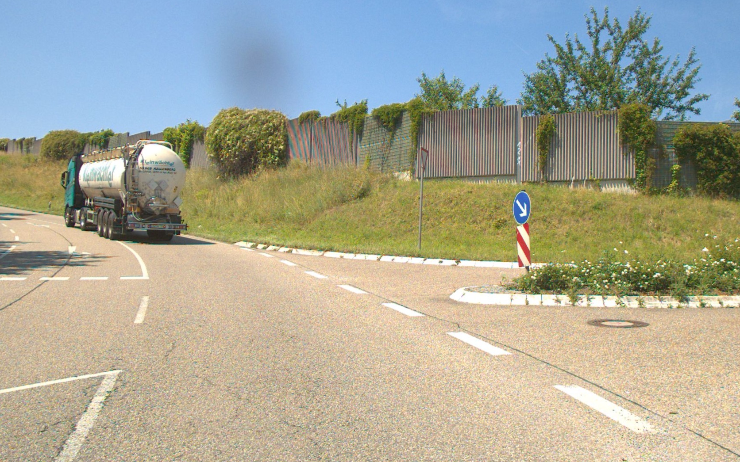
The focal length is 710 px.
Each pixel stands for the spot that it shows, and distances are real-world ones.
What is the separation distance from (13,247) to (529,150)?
19.8 metres

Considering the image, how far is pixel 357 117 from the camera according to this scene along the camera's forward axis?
121ft

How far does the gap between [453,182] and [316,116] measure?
44.0 feet

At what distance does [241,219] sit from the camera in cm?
3704

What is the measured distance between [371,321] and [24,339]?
4347 millimetres

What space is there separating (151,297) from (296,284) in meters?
3.16

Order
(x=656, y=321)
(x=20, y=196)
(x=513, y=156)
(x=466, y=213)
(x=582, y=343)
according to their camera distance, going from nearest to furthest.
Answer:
1. (x=582, y=343)
2. (x=656, y=321)
3. (x=466, y=213)
4. (x=513, y=156)
5. (x=20, y=196)

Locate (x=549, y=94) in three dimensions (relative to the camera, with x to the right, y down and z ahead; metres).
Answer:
(7.68, -5.57, 30.38)

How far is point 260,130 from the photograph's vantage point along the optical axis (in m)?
43.8

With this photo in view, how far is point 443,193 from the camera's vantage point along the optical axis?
95.9ft

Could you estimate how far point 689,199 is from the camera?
26682 millimetres

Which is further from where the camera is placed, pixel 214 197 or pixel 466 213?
pixel 214 197

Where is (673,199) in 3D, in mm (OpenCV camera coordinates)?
(11399, -1118, 26519)

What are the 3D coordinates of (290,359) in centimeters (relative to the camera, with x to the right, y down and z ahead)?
(-83, 129, 759)

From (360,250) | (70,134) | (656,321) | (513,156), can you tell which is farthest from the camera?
(70,134)

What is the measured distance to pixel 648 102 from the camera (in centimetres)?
3250

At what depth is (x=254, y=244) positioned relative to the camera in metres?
26.8

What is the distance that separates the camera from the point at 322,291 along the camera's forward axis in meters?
13.5

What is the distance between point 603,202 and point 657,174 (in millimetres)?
3024

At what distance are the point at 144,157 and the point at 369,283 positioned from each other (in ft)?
51.4

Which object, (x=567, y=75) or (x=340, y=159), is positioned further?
(x=340, y=159)

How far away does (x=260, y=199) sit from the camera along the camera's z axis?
1453 inches

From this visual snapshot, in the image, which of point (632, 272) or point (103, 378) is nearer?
point (103, 378)
